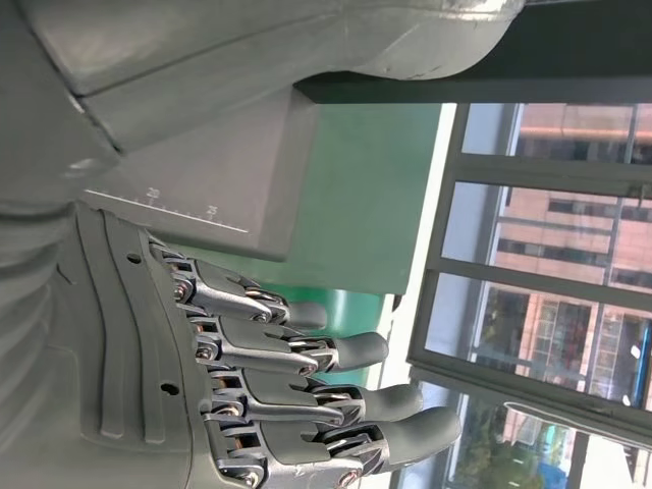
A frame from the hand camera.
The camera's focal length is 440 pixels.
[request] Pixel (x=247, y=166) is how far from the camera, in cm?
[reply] 33.9
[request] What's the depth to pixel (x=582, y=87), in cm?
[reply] 25.5
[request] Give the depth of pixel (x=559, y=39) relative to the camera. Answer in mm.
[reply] 258
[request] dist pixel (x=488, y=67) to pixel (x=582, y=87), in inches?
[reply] 2.3
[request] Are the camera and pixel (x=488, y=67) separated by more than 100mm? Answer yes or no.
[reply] Yes
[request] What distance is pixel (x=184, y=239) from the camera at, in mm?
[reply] 305
